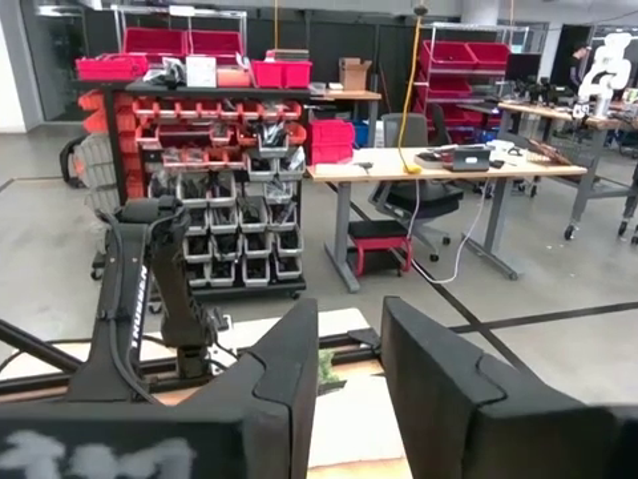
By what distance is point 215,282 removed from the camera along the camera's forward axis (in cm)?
247.5

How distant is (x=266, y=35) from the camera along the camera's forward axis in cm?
465.8

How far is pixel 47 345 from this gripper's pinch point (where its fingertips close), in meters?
0.748

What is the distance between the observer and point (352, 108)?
514.8 cm

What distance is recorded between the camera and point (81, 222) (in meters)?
3.578

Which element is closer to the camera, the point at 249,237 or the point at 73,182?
the point at 249,237

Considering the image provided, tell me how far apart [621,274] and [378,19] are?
3755mm

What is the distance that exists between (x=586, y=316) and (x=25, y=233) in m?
4.075

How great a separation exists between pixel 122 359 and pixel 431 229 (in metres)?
3.257

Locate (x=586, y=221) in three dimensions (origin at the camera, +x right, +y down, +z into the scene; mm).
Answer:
(2521, -169, 4090)

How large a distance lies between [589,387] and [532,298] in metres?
0.795

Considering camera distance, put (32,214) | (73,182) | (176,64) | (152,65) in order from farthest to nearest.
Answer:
(73,182), (32,214), (152,65), (176,64)

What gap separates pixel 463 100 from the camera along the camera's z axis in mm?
5042

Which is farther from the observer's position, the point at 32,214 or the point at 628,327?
the point at 32,214

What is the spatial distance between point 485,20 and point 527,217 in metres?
2.713

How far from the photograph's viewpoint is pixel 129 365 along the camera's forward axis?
0.408m

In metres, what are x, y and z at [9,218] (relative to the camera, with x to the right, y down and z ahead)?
(-2.685, -0.179, 3.604)

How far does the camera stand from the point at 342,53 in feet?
16.700

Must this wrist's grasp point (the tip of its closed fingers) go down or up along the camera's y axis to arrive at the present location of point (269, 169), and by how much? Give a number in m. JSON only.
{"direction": "up", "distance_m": 0.393}

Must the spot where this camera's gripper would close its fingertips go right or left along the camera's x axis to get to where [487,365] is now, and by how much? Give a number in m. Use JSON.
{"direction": "right", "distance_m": 0.020}

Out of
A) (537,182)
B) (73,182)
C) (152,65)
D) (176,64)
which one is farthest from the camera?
(537,182)

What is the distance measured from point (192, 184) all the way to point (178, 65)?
0.600 metres

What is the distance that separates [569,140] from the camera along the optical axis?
381.2 centimetres

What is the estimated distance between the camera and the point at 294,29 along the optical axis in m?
4.832

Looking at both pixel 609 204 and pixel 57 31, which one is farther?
pixel 57 31

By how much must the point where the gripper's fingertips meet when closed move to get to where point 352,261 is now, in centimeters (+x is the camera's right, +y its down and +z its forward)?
(22.5, 13.4, 290.5)

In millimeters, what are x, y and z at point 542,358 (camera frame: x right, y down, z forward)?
(1162, 619, 2246)
